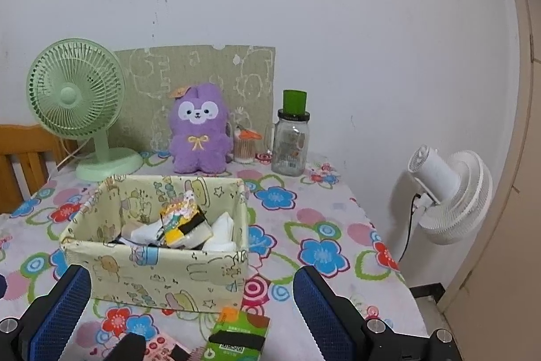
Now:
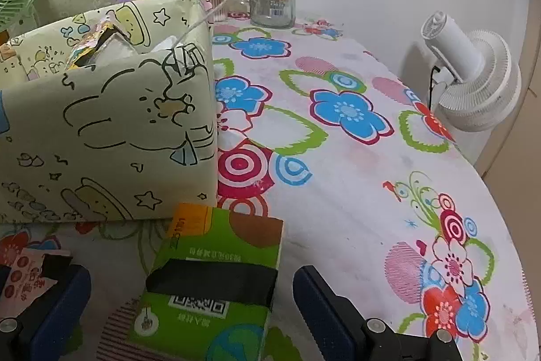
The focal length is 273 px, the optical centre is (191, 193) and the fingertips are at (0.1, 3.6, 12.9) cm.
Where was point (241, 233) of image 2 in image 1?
[251, 322]
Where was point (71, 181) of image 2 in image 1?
[174, 290]
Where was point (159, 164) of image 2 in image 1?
[220, 290]
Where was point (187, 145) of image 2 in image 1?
[234, 284]
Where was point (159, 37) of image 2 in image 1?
[215, 205]
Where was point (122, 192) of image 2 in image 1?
[199, 299]
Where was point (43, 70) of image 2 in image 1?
[134, 203]
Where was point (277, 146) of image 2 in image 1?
[274, 279]
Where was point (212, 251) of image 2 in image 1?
[238, 328]
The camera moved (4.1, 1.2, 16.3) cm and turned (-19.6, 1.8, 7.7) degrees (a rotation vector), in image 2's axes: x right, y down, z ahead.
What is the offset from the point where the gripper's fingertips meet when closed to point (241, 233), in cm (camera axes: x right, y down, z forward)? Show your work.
Same point in image 1: (251, 322)
Lens distortion: too large to triangulate
Depth ~ 11.8 cm
Right of the camera = (x - centre x) * depth / focal length = (241 - 191) * 11.8 / 273 = 2.2 cm
Down from the camera = (y - centre y) * depth / focal length = (233 - 193) * 11.8 / 273 = 1.7 cm
Offset = (right, down, depth) - fingertips = (2.2, 1.7, 11.8) - (0.1, 3.6, 12.9) = (2.1, -1.9, -1.1) cm
Between the fingers? no
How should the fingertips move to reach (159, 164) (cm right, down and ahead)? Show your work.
Same point in image 1: (220, 290)
Lens distortion: small
With the camera's turn undone = (220, 290) rotated by (19.6, -1.8, -7.7) degrees = (216, 189)
Parallax in x = 216 - 159 = 57 px
Pixels from centre = 216 - 191 = 25 px
Depth = (focal length * move right - pixels from centre * move ahead) / parallax = (273 * 4.1 - 25 * 16.3) / 57 = (1119.3 - 407.5) / 57 = 711.8 / 57 = 12.5 cm
Right of the camera = (x - centre x) * depth / focal length = (159 - 191) * 12.5 / 273 = -1.5 cm
Down from the camera = (y - centre y) * depth / focal length = (164 - 193) * 12.5 / 273 = -1.3 cm
Offset = (right, down, depth) - fingertips = (-1.5, -1.3, 12.5) - (0.1, 3.6, 12.9) = (-1.6, -4.9, -0.4) cm
Between the fingers? no
